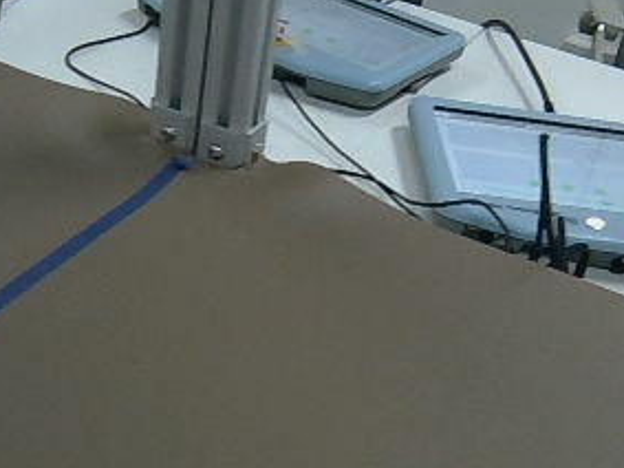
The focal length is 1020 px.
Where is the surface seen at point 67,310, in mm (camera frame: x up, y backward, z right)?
(-36, -474, -115)

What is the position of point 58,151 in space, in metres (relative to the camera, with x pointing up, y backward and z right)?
(0.048, -0.598, -0.149)

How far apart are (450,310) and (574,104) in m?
0.614

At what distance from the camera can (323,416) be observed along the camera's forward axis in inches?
17.39

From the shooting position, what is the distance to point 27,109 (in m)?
0.638

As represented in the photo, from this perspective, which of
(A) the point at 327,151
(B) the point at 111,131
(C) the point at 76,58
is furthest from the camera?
(C) the point at 76,58

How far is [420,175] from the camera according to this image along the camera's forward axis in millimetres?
880

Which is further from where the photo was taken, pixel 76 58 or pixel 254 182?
pixel 76 58

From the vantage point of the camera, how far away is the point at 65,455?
0.395 m

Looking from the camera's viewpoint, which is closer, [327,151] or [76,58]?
[327,151]

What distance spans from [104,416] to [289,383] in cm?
8.6

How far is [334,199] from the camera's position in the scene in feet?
1.981

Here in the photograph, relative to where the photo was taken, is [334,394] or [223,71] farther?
[223,71]

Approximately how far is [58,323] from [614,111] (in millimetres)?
772

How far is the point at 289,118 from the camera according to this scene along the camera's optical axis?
0.935 m

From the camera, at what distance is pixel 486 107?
0.948 meters

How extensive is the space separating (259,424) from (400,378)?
0.079 meters

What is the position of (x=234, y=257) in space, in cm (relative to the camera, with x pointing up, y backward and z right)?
(-1.2, -53.7, -4.1)

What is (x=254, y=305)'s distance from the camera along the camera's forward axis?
1.646ft

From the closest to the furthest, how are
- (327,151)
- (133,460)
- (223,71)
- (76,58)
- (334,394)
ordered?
1. (133,460)
2. (334,394)
3. (223,71)
4. (327,151)
5. (76,58)

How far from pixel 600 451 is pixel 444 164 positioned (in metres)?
0.420

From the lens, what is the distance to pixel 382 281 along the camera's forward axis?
540 millimetres

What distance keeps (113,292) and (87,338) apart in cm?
3.9
